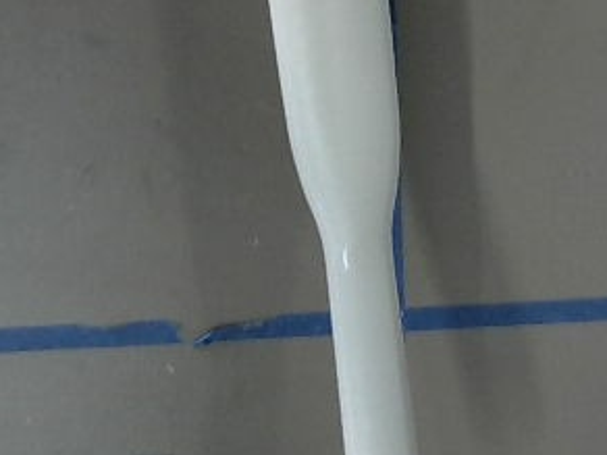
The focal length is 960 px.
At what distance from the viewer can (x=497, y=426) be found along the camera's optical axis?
0.400 metres

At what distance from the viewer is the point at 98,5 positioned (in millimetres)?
363

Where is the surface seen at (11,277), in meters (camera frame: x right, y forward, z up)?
(-0.112, 0.389, -0.018)

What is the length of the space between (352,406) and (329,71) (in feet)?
0.361

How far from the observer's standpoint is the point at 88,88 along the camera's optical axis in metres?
0.371

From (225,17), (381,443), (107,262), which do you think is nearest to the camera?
(381,443)

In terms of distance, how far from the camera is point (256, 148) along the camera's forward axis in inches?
14.75

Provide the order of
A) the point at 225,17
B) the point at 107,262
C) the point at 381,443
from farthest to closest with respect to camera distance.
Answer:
the point at 107,262, the point at 225,17, the point at 381,443

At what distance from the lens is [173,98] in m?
0.371

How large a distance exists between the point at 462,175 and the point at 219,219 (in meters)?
0.097

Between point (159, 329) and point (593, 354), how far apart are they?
0.175 m

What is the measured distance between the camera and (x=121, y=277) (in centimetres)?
38.8

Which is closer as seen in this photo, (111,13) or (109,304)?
(111,13)

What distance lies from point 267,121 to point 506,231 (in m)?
0.104

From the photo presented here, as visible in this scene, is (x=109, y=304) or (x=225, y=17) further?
(x=109, y=304)

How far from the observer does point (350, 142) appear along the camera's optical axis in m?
0.318

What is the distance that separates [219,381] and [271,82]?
0.122m

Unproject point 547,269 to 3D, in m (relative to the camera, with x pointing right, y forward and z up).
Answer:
(0.098, 0.384, -0.017)

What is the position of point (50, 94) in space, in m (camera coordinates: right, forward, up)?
(-0.095, 0.372, 0.051)

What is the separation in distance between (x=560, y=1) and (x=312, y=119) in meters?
0.116

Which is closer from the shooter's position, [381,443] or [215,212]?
[381,443]

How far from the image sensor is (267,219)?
15.01 inches

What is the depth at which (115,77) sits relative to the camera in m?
0.370
